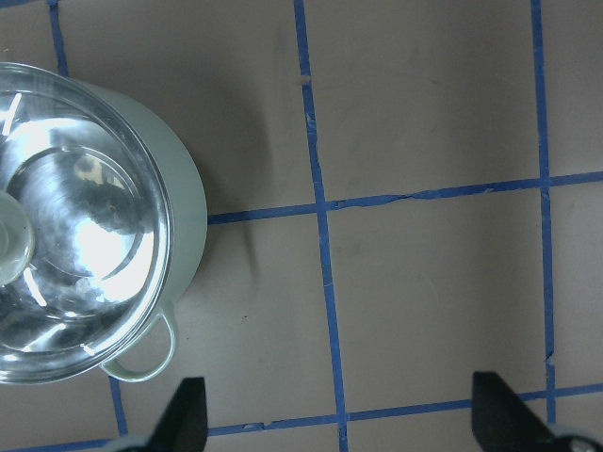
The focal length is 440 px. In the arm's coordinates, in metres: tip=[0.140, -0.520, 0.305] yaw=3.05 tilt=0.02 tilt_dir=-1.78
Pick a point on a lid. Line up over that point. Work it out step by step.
Lid: at (85, 211)
Going straight down, the gripper lands at: (315, 260)
Offset right in the image ≈ -0.218 m
Offset up in the image ≈ 0.058 m
Image right, in the arm's axes = (cos(yaw), sin(yaw)) = (cos(3.05), sin(3.05)) = (-0.996, 0.091)
Image up, in the arm's axes = (-sin(yaw), cos(yaw)) = (-0.091, -0.996)
Move = offset right · image right + offset up · image up = -0.218 · (-0.996, 0.091) + 0.058 · (-0.091, -0.996) = (0.212, -0.078) m
New position = tip + move = (0.140, -0.520) + (0.212, -0.078) = (0.352, -0.598) m
Length of the move = √(0.212² + (-0.078)²) = 0.226 m
Lined up to begin with (within 0.02 m)? 0.226 ≥ 0.02, so no
